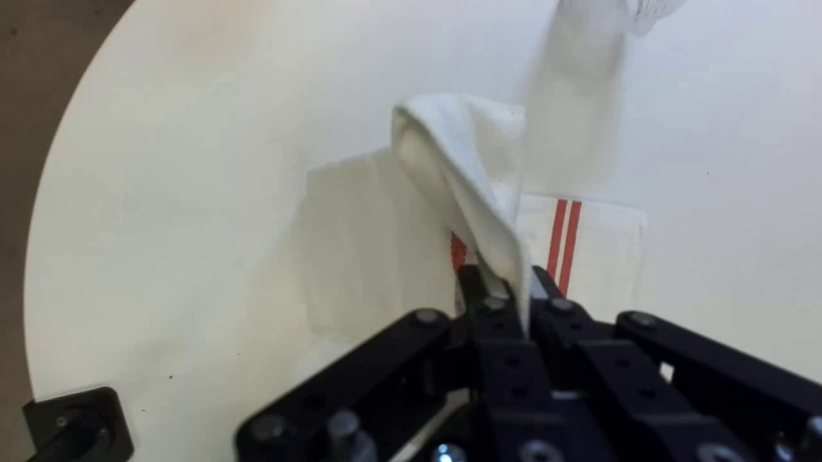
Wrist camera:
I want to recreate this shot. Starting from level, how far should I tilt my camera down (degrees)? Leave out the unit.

84

